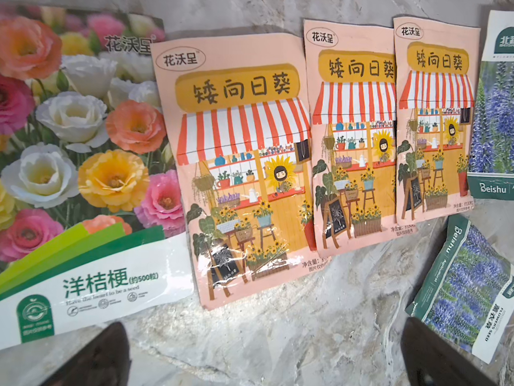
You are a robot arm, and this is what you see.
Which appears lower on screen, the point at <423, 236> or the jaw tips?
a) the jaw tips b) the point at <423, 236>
a
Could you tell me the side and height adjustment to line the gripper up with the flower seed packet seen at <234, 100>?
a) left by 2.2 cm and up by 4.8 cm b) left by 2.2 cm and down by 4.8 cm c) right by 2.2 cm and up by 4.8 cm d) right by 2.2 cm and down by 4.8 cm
a
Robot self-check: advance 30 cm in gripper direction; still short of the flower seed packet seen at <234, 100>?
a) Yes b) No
b
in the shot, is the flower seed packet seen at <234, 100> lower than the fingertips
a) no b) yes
a
